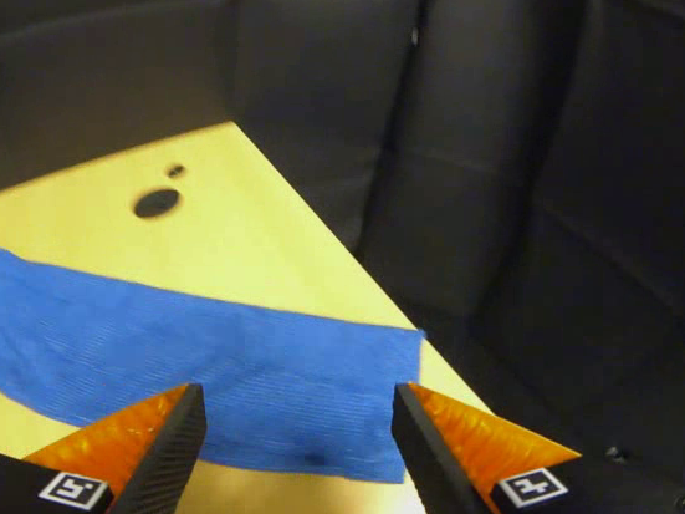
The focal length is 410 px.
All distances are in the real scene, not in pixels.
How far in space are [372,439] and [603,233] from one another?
1.486 ft

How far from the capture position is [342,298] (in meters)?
0.295

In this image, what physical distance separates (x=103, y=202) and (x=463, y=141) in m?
0.510

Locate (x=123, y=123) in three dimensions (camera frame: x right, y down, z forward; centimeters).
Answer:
(-26.5, -18.3, 40.8)

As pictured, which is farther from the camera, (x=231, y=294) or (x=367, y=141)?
(x=367, y=141)

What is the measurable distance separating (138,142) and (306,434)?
439 mm

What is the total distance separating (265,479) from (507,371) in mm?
646

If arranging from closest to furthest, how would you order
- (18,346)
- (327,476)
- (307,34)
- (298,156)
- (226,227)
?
(327,476)
(18,346)
(226,227)
(307,34)
(298,156)

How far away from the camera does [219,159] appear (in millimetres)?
432

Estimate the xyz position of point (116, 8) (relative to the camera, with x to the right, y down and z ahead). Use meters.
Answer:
(-0.224, -0.289, 0.283)

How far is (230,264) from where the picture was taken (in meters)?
0.313

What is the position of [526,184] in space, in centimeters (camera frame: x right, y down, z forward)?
(28.3, -11.7, 55.4)

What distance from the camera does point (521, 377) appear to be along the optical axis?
67.6 centimetres

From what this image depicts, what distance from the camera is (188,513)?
0.168 meters

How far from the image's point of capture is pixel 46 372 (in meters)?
0.216

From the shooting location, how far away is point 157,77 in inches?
15.14

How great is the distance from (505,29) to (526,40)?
34 mm

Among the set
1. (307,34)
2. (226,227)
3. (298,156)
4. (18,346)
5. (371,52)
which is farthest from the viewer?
(298,156)

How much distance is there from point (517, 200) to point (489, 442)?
55.1 centimetres

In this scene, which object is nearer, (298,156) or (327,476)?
(327,476)

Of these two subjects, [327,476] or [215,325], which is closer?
[327,476]

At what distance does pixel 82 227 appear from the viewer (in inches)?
13.08

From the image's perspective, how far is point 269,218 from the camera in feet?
1.173
